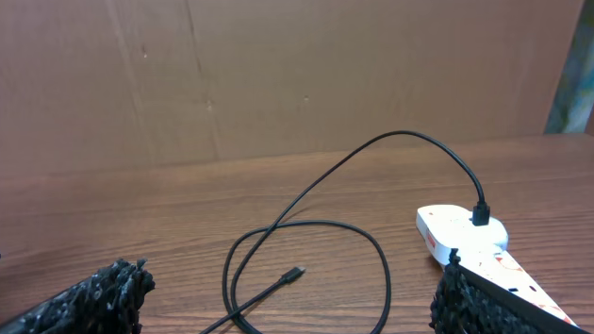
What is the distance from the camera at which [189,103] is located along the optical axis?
1.950 ft

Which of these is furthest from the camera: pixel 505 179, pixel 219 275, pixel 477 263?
pixel 505 179

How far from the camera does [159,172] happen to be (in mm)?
620

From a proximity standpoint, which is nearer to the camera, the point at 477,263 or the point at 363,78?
the point at 477,263

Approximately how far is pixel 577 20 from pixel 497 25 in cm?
13.1

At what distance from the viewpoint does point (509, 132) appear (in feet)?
2.023

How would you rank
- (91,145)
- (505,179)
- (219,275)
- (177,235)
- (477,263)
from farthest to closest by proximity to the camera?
(91,145), (505,179), (177,235), (219,275), (477,263)

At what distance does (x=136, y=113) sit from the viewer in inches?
23.79

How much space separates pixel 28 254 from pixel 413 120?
26.25 inches

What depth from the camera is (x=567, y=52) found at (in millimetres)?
550

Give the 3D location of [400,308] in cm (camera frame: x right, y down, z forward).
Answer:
(9.9, 13.5, 29.3)

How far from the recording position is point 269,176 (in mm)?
555

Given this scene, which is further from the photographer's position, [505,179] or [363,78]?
[363,78]

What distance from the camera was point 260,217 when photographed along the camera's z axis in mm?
445

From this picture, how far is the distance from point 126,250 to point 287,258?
220 mm

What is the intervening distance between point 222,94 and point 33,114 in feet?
1.292

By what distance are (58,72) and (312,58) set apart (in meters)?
0.484

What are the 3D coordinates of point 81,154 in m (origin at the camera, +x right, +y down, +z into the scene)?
(-0.461, -0.027, 0.642)

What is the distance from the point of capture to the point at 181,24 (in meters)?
0.535

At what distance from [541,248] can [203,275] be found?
384 mm

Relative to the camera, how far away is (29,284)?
362mm

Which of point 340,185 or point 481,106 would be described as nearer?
point 340,185

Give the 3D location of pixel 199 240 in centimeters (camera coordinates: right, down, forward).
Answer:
(-13.1, 9.8, 41.0)
